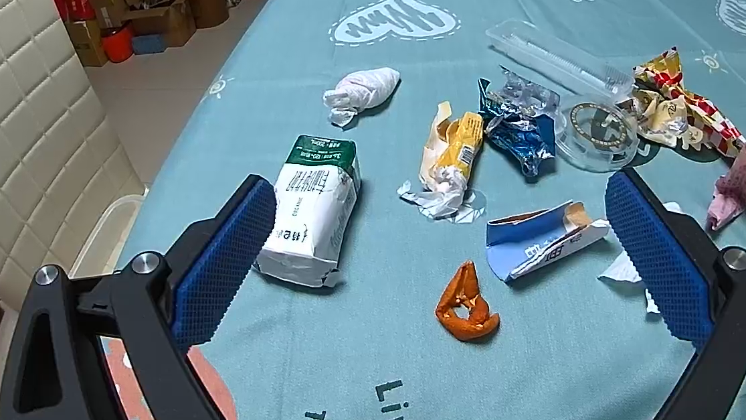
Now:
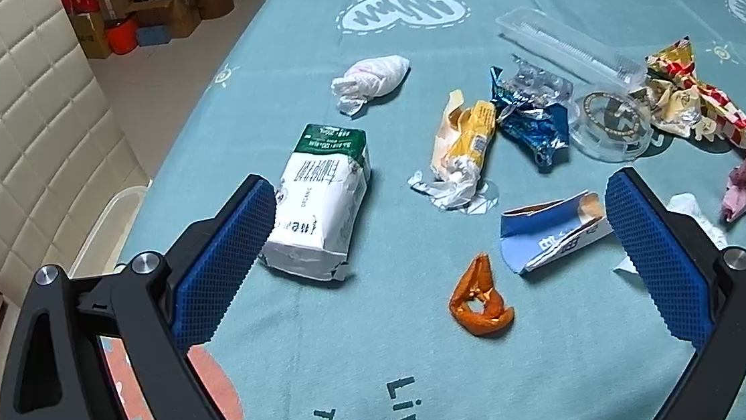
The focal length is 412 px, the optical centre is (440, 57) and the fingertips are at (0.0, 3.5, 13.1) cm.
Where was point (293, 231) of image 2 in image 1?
[285, 239]
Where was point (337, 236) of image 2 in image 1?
[327, 245]
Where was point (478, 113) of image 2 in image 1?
[466, 124]
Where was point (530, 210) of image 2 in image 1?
[516, 219]
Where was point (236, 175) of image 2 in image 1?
[234, 180]
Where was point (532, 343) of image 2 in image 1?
[517, 348]
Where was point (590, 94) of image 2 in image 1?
[577, 105]
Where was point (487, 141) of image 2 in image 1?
[474, 152]
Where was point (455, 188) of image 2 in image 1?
[442, 198]
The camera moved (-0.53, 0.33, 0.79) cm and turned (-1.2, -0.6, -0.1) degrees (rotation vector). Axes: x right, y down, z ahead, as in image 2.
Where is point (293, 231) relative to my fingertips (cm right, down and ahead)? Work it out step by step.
Same point in image 1: (285, 239)
Lens distortion: too large to triangulate
Estimated depth ~ 21.2 cm
Right of the camera ~ -8.5 cm
Down from the camera ~ 10.0 cm
Offset = (right, down, depth) - fingertips = (-8.5, 10.0, 21.2) - (0.0, 3.5, 13.1) = (-8.5, 6.5, 8.1) cm
Is that point where the fingertips would close? no
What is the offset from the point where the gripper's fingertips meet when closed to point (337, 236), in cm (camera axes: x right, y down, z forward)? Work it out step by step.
Same point in image 1: (327, 245)
Lens distortion: too large to triangulate
Estimated depth ~ 22.3 cm
Right of the camera ~ -6.1 cm
Down from the camera ~ 10.6 cm
Offset = (right, down, depth) - fingertips = (-6.1, 10.6, 22.3) - (0.0, 3.5, 13.1) = (-6.1, 7.1, 9.2) cm
Is that point where the fingertips would close? no
